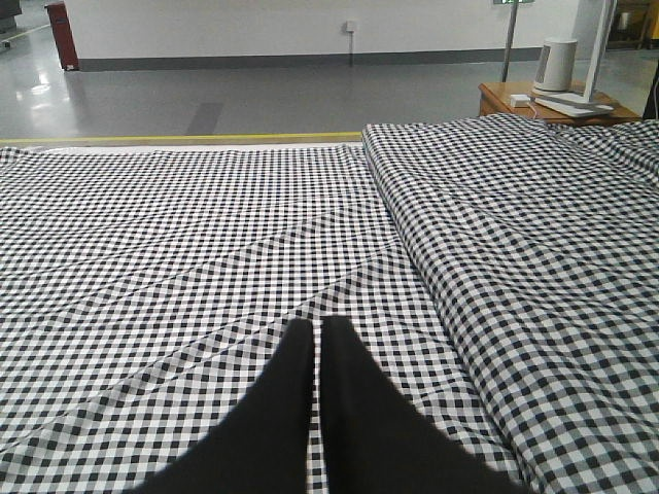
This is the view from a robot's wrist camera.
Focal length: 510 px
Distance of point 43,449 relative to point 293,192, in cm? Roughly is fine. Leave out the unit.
75
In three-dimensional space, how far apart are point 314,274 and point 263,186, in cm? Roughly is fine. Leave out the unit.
40
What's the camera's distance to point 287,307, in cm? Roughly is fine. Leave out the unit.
84
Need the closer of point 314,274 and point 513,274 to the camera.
point 513,274
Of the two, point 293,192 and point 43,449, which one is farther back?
point 293,192
